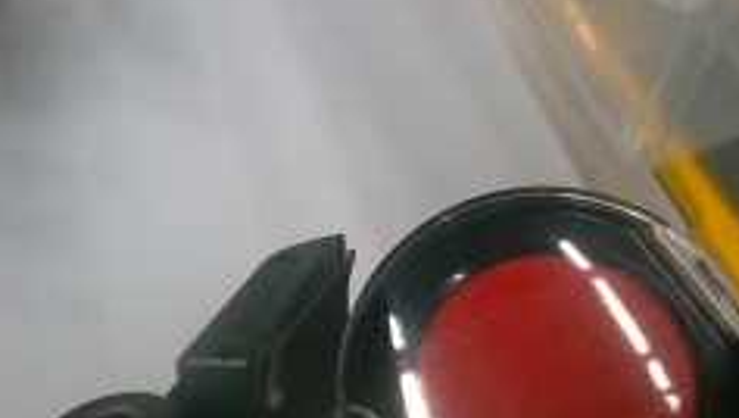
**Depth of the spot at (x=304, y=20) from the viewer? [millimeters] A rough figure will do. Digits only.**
374

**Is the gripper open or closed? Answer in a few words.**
Can't tell from this view.

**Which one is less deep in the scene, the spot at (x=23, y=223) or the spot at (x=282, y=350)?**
spot at (x=282, y=350)

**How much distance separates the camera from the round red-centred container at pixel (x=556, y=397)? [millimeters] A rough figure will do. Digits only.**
75

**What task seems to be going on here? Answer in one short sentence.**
The gripper seems to be picking up or moving a round, compact-like container.

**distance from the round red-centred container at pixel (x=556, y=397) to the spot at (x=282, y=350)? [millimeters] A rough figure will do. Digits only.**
31

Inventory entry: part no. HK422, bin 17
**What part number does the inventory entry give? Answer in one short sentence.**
The part number is HK422.

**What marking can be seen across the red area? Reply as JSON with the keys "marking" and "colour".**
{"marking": "broken streaks of reflected light", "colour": "white"}

